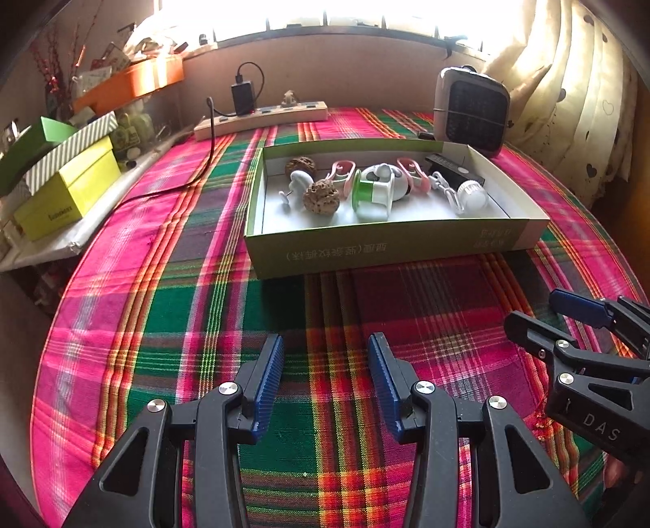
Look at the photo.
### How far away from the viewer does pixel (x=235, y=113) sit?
roughly 396 mm

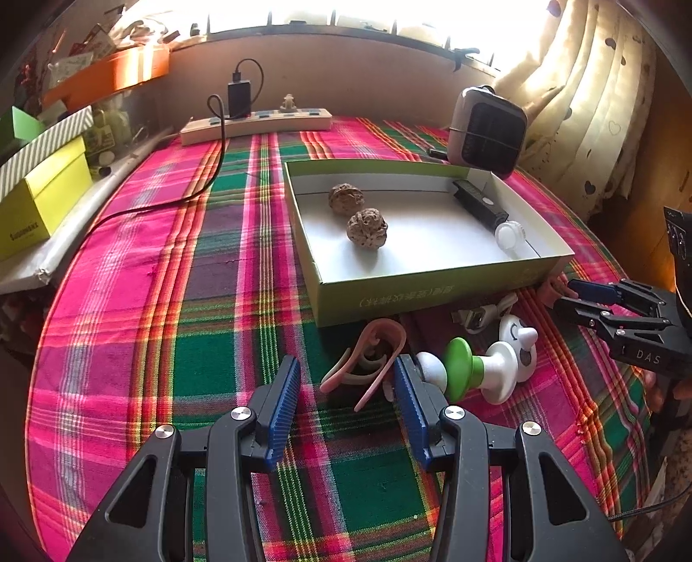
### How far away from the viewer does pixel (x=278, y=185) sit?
roughly 241 mm

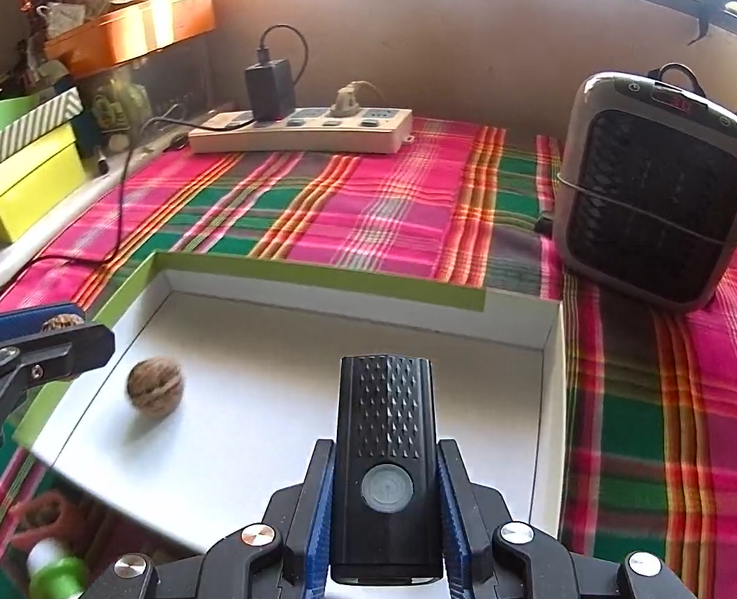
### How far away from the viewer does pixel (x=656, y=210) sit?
roughly 193 mm

